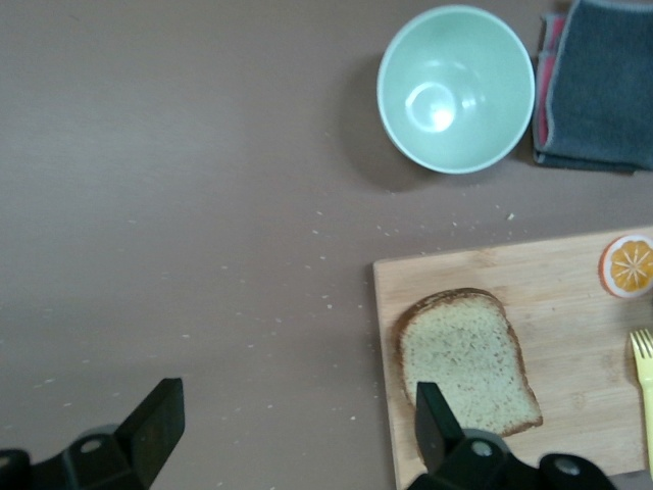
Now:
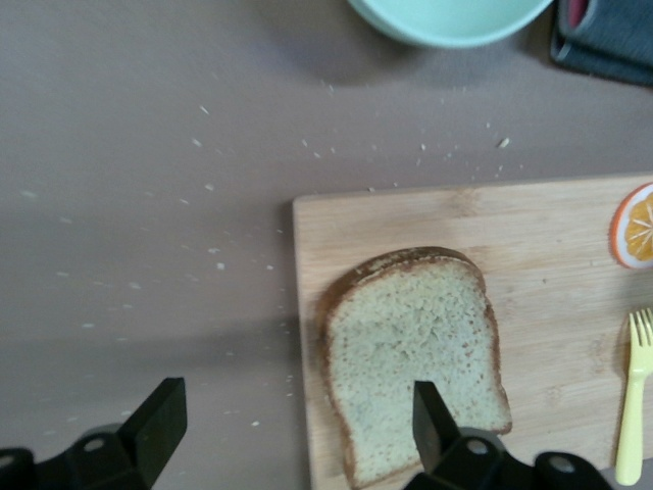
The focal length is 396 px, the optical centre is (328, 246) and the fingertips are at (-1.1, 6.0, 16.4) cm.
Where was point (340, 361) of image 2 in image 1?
[410, 365]
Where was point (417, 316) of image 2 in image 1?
[460, 334]
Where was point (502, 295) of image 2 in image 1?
[522, 320]
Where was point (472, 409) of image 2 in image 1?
[509, 404]
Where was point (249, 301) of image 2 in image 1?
[347, 329]
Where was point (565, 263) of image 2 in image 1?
[568, 296]
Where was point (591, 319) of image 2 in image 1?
[598, 337]
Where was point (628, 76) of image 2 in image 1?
[591, 167]
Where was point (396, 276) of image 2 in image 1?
[442, 306]
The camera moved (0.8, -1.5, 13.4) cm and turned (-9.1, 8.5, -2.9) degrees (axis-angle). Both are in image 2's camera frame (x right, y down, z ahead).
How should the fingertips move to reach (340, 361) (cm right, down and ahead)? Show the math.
Same point in image 1: (410, 365)
Lens distortion: small
Corrected for the turn = (410, 365) rotated by (9.1, -8.5, 2.9) degrees = (344, 300)
Parallax in y = 300 - 361 = -61 px
Pixels from centre = 300 - 246 = 54 px
Depth = (focal length * move down - pixels from centre * move ahead) / parallax = (396 * (-1.5) - 54 * 13.4) / (-61) = (-594 - 723.6) / (-61) = -1317.6 / (-61) = 21.6 cm
Right of the camera = (x - centre x) * depth / focal length = (340 - 328) * 21.6 / 396 = 0.7 cm
Down from the camera = (y - centre y) * depth / focal length = (361 - 246) * 21.6 / 396 = 6.3 cm
From the fingertips = (right, down, depth) - fingertips = (0.7, 6.3, 21.6) - (-1.1, 6.0, 16.4) = (1.8, 0.3, 5.2) cm
Would closing now pinch that exact spot? no
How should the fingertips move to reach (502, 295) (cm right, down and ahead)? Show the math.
Same point in image 1: (522, 320)
Lens distortion: small
Corrected for the turn = (522, 320) rotated by (9.1, -8.5, 2.9) degrees = (449, 261)
Parallax in x = 449 - 502 = -53 px
Pixels from centre = 449 - 328 = 121 px
Depth = (focal length * move right - pixels from centre * move ahead) / parallax = (396 * 0.8 - 121 * 13.4) / (-53) = (316.8 - 1621.4) / (-53) = -1304.6 / (-53) = 24.6 cm
Right of the camera = (x - centre x) * depth / focal length = (502 - 328) * 24.6 / 396 = 10.8 cm
Down from the camera = (y - centre y) * depth / focal length = (295 - 246) * 24.6 / 396 = 3.0 cm
From the fingertips = (right, down, depth) - fingertips = (10.8, 3.0, 24.6) - (-1.1, 6.0, 16.4) = (11.9, -3.0, 8.2) cm
Would closing now pinch that exact spot? no
